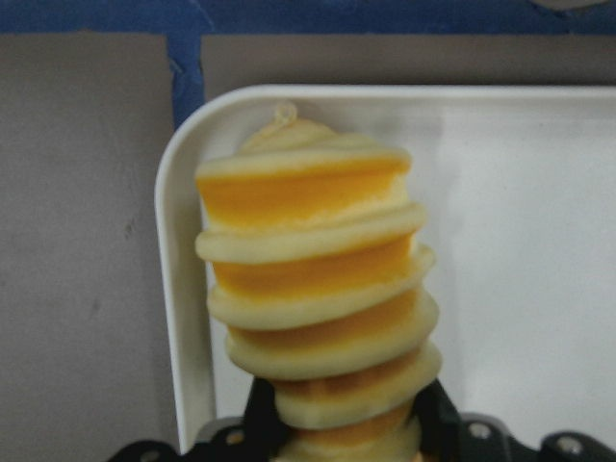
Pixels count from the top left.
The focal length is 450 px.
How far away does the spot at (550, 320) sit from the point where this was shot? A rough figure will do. 16 cm
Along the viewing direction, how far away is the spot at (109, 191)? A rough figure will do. 14 cm
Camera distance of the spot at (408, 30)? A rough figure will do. 13 cm
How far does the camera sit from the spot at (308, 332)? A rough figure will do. 11 cm
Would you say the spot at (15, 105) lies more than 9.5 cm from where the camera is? yes
